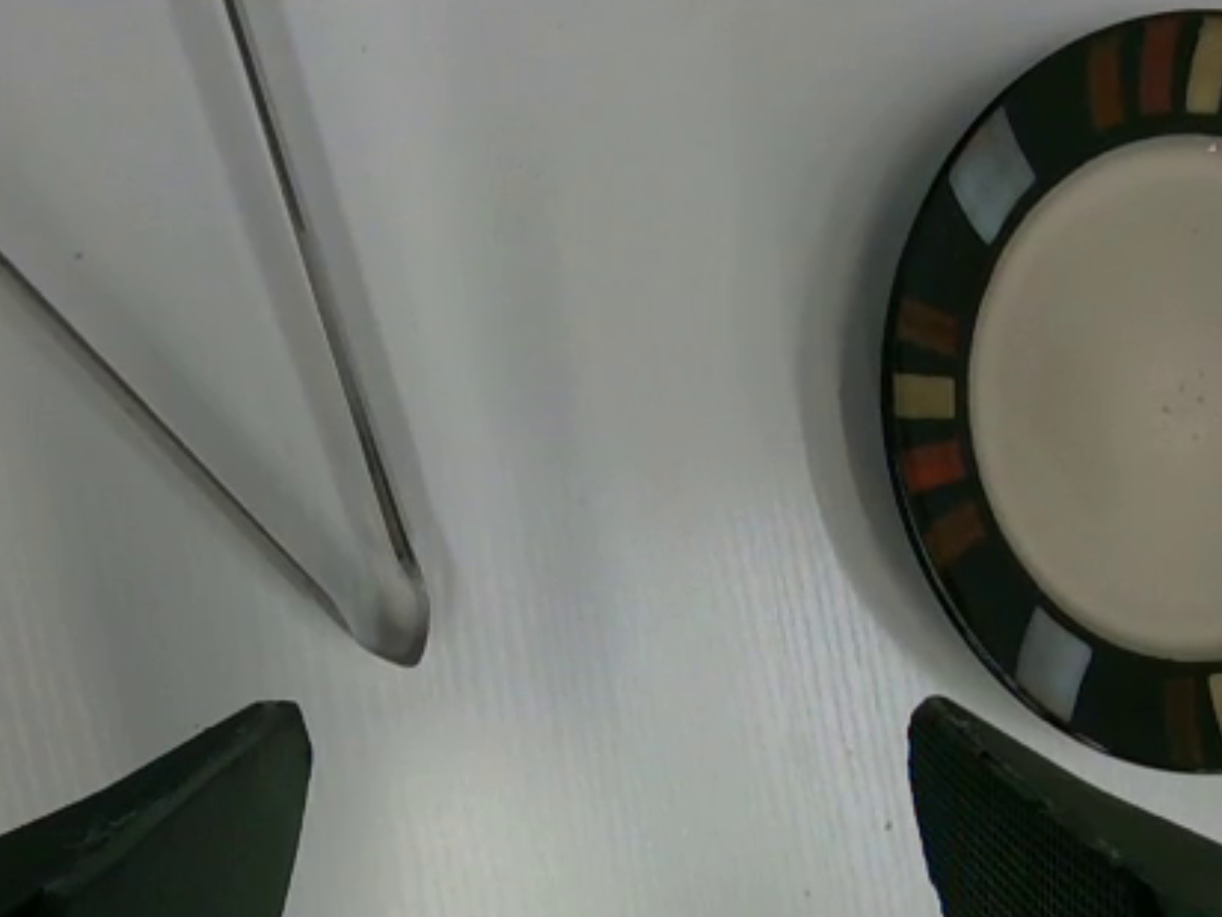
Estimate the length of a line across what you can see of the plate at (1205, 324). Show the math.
Real size: about 22.0 cm
Edges: (1204, 13), (1204, 770)
Size in the image = 770 - 13 = 757 px
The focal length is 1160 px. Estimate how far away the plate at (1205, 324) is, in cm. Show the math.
Depth = focal length * real size / size in the image = 1160 * 22.0 / 757 = 33.7 cm
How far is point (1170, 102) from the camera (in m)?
0.340
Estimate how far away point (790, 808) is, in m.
0.339
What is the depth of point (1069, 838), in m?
0.097
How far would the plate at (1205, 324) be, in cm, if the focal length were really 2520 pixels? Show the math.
Depth = focal length * real size / size in the image = 2520 * 22.0 / 757 = 73.2 cm
